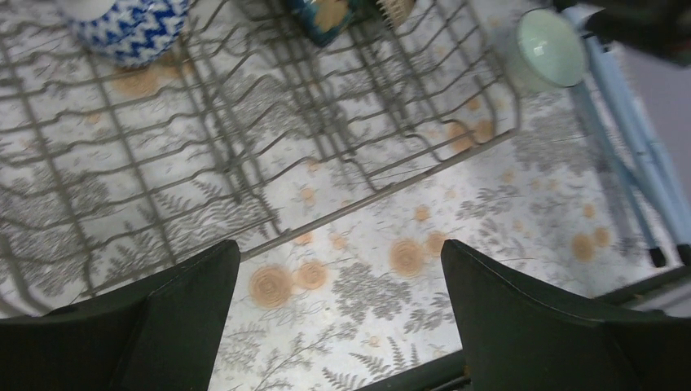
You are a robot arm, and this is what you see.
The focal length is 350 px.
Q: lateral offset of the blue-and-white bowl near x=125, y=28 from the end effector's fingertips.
Left 17.4 centimetres
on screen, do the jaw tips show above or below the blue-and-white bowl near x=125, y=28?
Below
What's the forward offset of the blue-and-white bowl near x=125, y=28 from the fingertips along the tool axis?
Roughly 19.8 centimetres
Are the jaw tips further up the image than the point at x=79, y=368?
Yes
